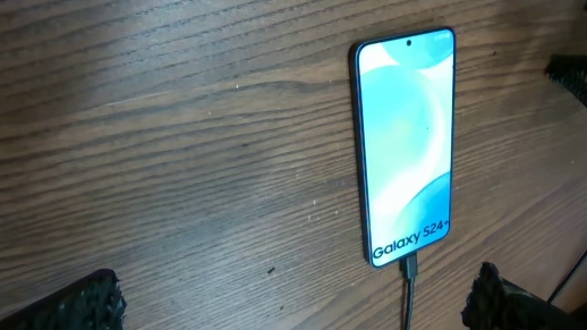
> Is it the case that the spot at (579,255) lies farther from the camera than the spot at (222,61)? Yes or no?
yes
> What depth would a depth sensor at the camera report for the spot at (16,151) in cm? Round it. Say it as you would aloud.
sixteen centimetres
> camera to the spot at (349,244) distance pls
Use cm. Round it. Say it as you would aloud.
twenty-six centimetres
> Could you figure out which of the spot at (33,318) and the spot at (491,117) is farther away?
the spot at (491,117)
